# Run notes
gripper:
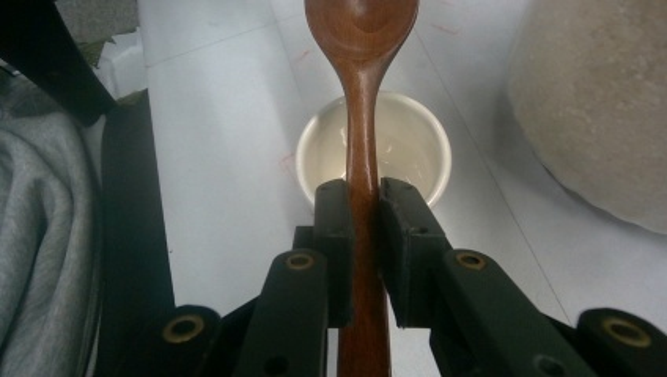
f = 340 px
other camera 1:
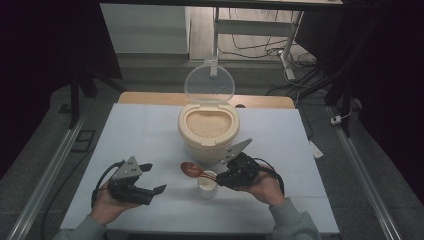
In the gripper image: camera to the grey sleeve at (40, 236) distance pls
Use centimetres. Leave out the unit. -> 26.1
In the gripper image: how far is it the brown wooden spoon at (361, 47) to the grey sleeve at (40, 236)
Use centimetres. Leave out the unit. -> 29.3
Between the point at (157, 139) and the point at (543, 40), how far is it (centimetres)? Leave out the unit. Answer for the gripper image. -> 23.5
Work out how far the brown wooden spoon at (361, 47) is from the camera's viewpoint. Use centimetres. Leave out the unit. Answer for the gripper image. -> 10.2
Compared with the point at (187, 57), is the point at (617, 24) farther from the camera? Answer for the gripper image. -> No.
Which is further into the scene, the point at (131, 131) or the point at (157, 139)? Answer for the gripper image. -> point at (131, 131)
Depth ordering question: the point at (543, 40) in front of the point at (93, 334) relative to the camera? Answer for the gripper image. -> Yes.
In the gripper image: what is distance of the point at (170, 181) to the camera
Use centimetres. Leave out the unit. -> 22.6
